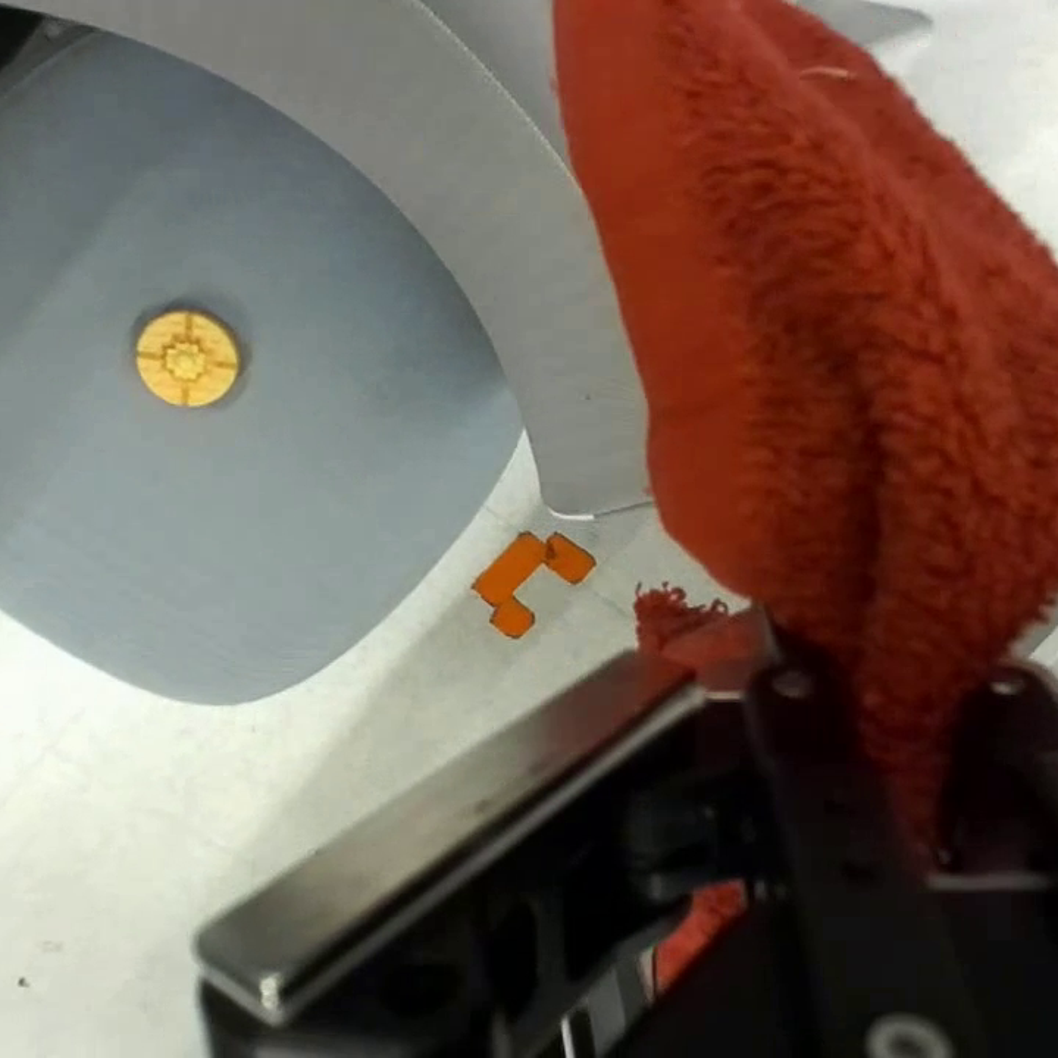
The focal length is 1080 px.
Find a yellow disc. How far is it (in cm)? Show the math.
Position in the image: (184, 343)
Edges: (135, 358), (238, 358)
Apparent size = 238 - 135 = 103 px
Physical size ≈ 7.3 cm
Depth = focal length · physical size / apparent size = 1080 · 7.3 / 103 = 76.5 cm
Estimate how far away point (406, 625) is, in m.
1.398
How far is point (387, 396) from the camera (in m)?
0.849
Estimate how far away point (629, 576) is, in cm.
141.4
